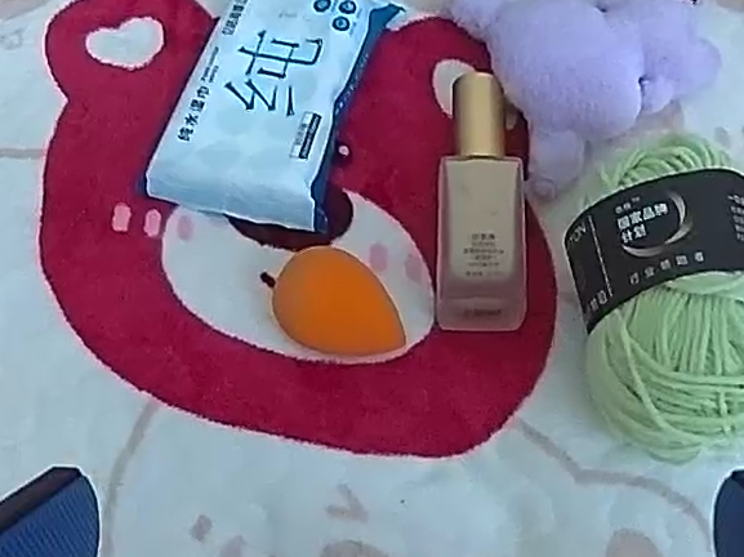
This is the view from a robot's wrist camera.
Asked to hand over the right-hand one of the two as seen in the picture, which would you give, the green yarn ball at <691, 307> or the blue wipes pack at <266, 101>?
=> the green yarn ball
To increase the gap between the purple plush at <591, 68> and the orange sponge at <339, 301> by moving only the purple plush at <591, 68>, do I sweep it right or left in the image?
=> right
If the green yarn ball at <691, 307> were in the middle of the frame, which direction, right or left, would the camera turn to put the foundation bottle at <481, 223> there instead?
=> left
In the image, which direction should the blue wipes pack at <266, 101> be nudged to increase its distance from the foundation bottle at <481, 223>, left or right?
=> left
